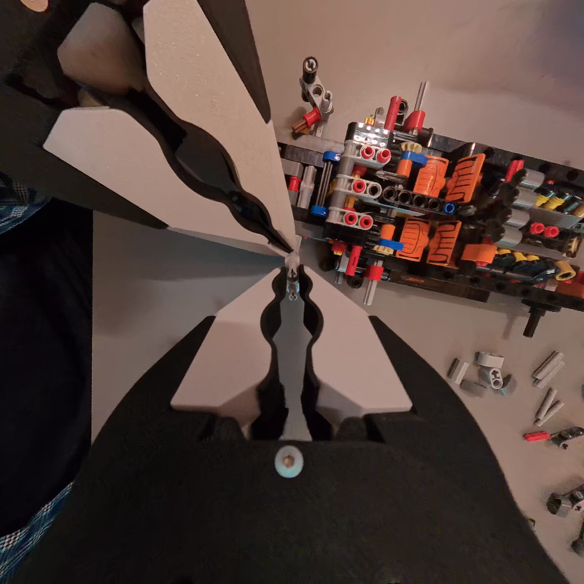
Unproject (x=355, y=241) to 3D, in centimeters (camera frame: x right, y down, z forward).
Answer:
(3.3, -2.6, 12.7)

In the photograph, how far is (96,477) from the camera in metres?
0.050

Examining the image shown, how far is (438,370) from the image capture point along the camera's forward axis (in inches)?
6.97

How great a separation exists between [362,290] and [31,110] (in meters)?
0.166

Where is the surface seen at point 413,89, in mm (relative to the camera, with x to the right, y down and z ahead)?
(75, -125, 151)

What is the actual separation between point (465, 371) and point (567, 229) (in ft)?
0.341

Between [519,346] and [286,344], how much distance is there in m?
0.165

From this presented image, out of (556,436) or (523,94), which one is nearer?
(523,94)

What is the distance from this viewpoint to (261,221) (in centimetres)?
13.1

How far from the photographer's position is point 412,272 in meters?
0.150

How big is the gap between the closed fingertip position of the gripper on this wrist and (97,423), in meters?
0.190

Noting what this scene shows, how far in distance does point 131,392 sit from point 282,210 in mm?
92

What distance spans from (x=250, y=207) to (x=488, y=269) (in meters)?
0.137

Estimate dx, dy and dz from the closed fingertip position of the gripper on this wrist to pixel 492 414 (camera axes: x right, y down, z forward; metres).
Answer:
(0.147, 0.105, 0.028)

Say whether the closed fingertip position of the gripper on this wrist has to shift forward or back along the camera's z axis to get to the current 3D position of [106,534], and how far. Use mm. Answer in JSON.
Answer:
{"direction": "back", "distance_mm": 112}

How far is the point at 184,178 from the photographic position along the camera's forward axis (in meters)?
0.097

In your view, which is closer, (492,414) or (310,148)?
(310,148)

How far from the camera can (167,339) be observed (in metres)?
0.177

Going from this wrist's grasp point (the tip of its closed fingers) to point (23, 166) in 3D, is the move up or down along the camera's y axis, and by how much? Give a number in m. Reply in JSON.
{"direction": "up", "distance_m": 0.024}

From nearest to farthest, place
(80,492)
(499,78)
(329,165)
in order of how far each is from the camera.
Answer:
(80,492) < (329,165) < (499,78)

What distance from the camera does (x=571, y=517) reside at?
190 millimetres

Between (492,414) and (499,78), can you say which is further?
(492,414)

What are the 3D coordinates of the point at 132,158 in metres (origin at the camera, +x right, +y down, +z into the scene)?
(-0.054, -0.045, 0.083)

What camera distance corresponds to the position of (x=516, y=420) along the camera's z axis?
181mm

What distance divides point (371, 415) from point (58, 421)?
23.8 centimetres

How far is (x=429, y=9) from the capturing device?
0.474 feet

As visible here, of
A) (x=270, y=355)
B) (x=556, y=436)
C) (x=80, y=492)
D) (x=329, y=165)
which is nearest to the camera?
(x=80, y=492)
